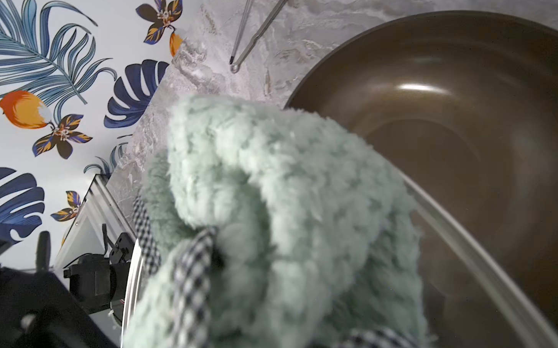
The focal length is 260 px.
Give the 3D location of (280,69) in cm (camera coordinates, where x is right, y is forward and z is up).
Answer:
(-0.1, 45.2, 17.6)

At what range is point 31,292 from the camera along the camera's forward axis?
0.10 meters

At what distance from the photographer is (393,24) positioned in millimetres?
298

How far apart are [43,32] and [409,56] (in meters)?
0.62

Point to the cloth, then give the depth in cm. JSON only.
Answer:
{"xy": [268, 207], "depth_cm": 7.4}

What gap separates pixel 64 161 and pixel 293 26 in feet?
1.97

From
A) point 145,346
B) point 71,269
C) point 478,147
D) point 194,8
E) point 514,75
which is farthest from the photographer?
point 194,8

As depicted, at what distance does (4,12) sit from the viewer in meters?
0.36

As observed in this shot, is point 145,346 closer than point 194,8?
Yes

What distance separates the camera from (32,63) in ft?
1.40

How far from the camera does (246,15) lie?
50.1cm

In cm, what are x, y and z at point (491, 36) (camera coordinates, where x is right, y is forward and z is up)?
(20.4, 27.1, 12.6)

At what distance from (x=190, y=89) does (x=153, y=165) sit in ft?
1.62

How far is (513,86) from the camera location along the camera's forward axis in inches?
11.10

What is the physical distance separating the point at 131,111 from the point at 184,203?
674mm

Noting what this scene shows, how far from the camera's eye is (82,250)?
2.024 ft

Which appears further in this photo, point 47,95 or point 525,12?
point 47,95

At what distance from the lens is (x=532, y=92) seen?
10.81 inches
